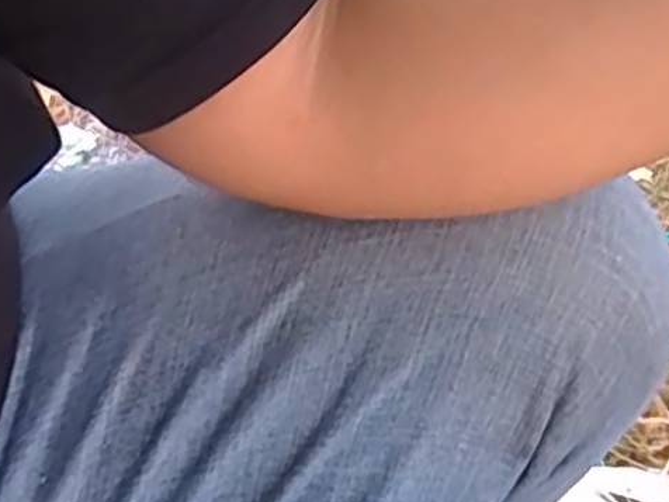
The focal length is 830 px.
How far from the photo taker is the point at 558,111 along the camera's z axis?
0.749 ft

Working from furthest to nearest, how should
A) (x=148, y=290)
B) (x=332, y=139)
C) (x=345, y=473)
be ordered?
1. (x=148, y=290)
2. (x=345, y=473)
3. (x=332, y=139)

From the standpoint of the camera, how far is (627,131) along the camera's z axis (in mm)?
223

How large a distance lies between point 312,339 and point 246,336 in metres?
0.024

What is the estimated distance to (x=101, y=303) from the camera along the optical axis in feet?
1.065

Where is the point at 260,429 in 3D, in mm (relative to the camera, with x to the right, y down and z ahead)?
(-23, 59, 291)

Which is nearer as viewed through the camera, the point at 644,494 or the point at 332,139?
the point at 332,139

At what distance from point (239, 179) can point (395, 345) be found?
0.074 meters

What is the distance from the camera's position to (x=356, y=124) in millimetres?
254

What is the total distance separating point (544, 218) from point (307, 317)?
0.286 feet

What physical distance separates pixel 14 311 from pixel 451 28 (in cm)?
20.3

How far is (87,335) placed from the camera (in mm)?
323

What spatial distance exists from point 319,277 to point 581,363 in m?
0.094

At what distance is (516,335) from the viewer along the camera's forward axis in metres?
0.269

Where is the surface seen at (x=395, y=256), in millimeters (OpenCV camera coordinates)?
(22, 2, 281)

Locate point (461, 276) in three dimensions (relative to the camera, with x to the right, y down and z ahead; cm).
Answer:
(4.3, 0.8, 27.3)

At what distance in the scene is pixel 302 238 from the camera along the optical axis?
298 millimetres

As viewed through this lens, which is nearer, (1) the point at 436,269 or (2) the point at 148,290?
(1) the point at 436,269

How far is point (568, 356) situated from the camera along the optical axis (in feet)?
0.887

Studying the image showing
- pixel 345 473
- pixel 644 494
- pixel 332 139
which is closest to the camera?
pixel 332 139

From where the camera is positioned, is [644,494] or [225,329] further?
[644,494]

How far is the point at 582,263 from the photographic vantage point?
27.0 cm

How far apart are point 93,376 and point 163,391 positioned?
28 millimetres
